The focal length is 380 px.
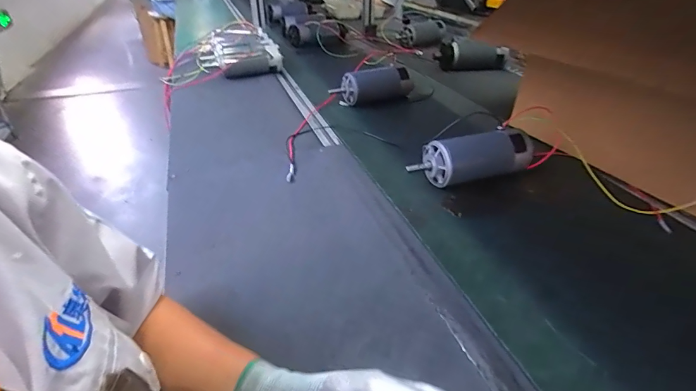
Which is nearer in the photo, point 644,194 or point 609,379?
point 609,379

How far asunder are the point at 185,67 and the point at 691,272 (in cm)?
137.2

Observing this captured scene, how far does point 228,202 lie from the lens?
0.64 metres

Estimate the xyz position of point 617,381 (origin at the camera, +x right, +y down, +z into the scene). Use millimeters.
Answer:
(276, 190, 387)

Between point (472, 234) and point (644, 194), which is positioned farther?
point (644, 194)

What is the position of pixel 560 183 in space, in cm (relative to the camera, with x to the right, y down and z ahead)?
(39.6, -2.3, 70.1)

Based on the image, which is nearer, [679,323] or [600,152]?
[679,323]

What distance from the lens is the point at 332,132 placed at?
86.3 cm

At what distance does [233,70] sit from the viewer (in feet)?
3.98

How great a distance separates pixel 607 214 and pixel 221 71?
1.10 m

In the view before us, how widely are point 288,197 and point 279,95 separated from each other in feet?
1.86

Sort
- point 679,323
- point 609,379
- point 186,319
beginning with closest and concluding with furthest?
point 186,319 → point 609,379 → point 679,323

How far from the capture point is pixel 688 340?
0.43 metres

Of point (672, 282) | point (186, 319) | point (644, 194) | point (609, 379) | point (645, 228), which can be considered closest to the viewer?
point (186, 319)

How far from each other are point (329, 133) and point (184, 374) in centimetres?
62.9

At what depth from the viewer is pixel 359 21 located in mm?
2107

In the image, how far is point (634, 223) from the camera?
0.59m

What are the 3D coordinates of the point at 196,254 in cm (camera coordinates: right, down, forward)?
(-21.1, 8.2, 52.5)

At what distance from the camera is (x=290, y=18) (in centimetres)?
169.6

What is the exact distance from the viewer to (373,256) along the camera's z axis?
1.714ft

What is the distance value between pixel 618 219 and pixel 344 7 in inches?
82.00

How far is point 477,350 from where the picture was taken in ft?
1.32

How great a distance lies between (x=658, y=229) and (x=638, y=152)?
15.3 centimetres
